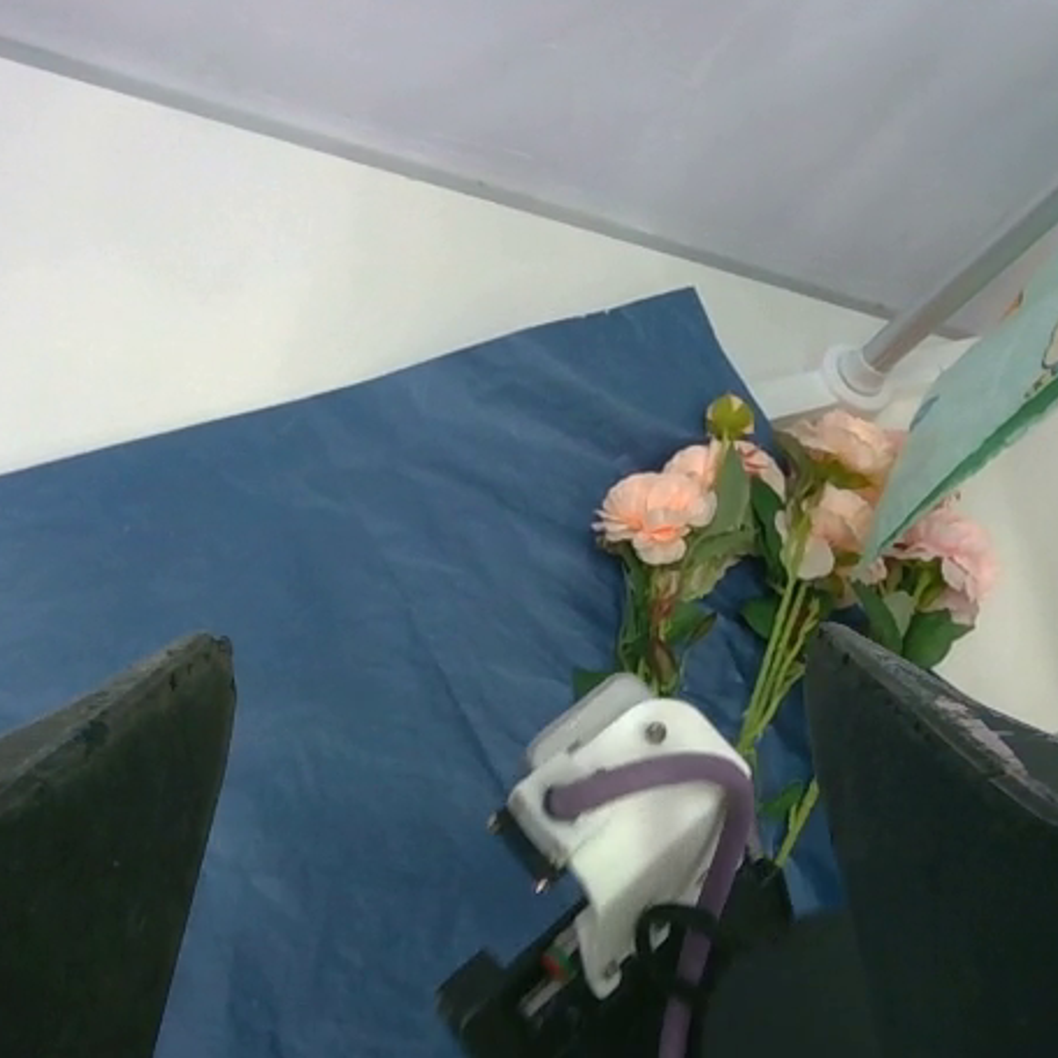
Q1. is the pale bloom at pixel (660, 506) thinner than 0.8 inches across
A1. nope

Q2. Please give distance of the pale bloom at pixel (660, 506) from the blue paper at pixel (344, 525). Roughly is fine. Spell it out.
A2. seven inches

